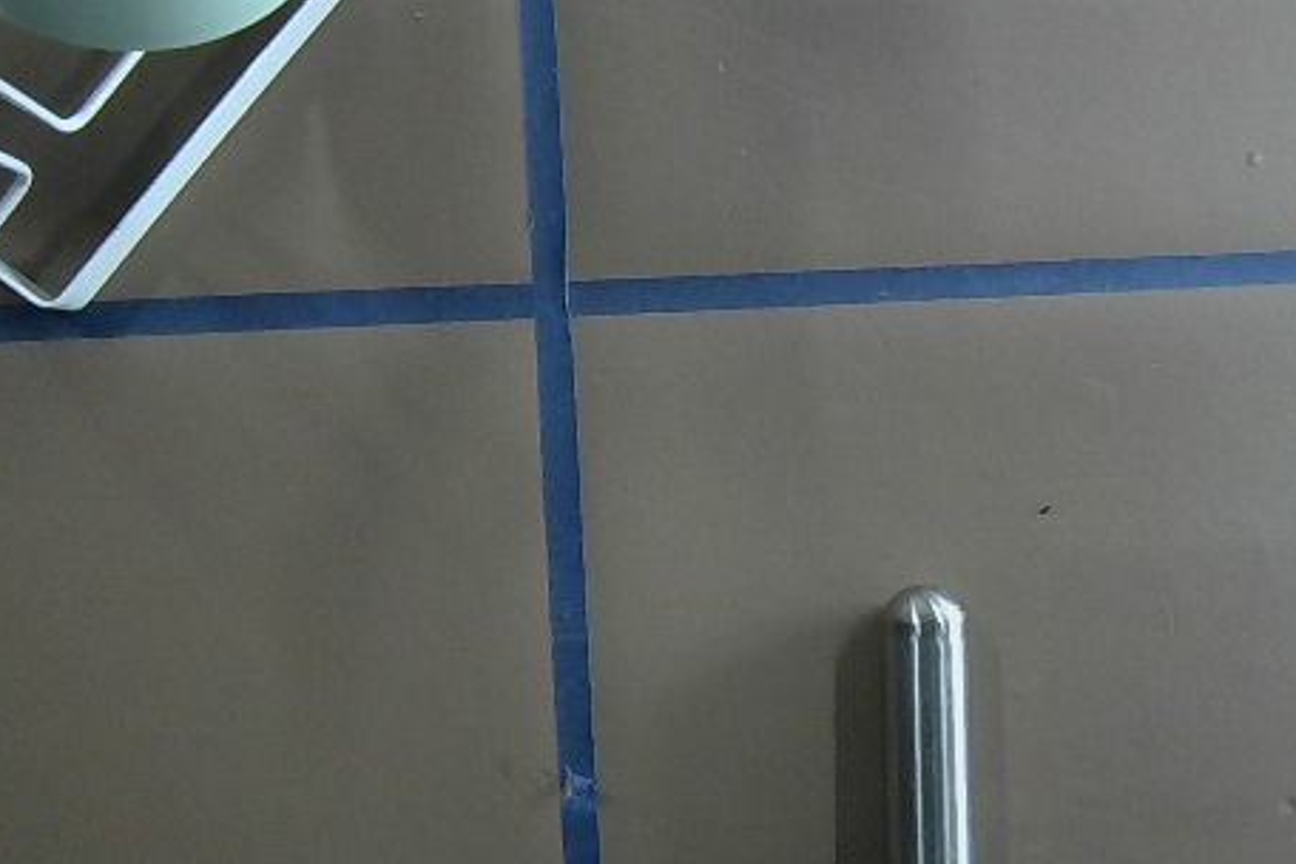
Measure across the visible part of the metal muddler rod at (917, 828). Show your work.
Physical span ≈ 2.2 cm
Opposite edges: (889, 829), (969, 828)
Span in the image = √((969 − 889)² + (829 − 828)²) = 80 px
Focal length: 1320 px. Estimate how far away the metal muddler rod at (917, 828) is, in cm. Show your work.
Distance from the camera = focal length × physical span ÷ span in the image = 1320 × 2.2 ÷ 80 = 36.3 cm
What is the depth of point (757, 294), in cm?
37.0
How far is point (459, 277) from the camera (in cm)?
35.9
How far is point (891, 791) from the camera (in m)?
0.36
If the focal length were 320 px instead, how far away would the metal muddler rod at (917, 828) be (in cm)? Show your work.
Distance from the camera = focal length × physical span ÷ span in the image = 320 × 2.2 ÷ 80 = 8.8 cm
